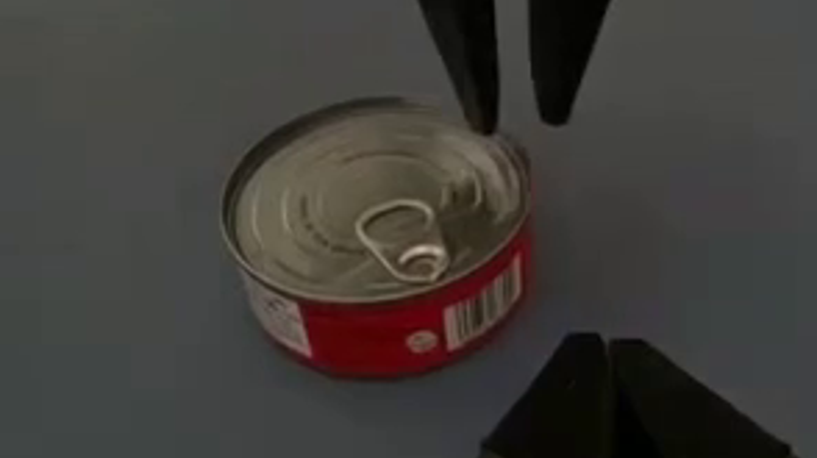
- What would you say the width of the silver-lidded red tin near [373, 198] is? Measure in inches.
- approximately 3.1 inches
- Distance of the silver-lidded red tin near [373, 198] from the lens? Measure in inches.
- approximately 9.7 inches
